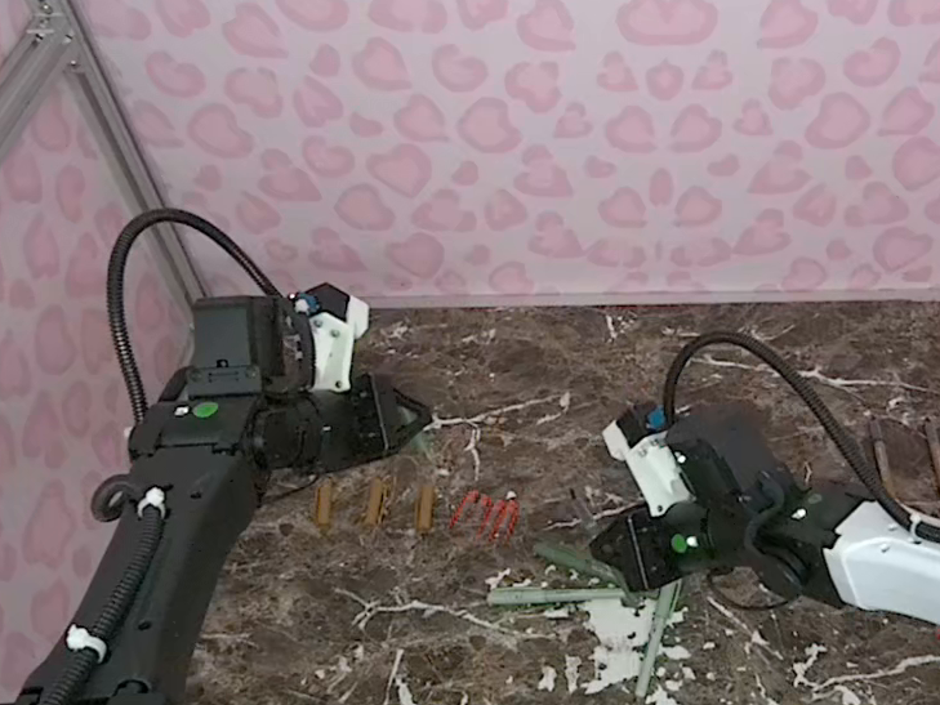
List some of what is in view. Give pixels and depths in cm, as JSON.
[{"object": "green pen", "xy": [503, 594], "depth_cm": 96.5}]
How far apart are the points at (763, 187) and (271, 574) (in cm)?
69.7
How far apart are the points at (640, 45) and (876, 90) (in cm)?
26.2
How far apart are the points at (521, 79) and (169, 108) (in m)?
0.388
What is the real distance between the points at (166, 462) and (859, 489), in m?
0.447
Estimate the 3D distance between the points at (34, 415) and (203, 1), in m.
0.442
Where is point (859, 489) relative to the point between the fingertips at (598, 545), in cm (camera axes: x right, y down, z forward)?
18.3, -7.5, -20.8
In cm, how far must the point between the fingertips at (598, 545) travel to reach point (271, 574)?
35.9
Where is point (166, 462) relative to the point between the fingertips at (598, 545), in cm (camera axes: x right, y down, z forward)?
-25.3, -10.1, -30.2
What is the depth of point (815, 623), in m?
0.951
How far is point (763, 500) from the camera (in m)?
0.703
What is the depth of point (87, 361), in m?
1.028
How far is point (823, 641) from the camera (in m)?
0.936
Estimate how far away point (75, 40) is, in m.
0.953
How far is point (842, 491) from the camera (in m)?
0.672
